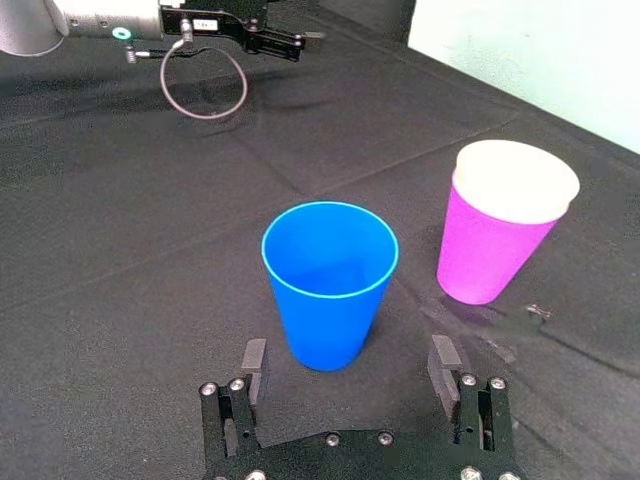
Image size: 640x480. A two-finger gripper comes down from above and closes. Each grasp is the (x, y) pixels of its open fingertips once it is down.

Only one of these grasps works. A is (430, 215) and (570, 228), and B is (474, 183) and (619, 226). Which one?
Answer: A

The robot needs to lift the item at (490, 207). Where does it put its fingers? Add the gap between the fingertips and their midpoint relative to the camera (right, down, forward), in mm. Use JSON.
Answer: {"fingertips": [[429, 189], [572, 241]], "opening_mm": 85, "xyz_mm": [103, -20, 234]}

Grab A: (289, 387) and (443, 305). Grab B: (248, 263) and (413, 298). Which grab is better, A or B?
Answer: B

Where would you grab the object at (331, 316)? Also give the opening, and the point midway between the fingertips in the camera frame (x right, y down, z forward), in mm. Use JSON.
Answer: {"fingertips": [[245, 279], [410, 291]], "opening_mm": 86, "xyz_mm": [2, 20, 205]}

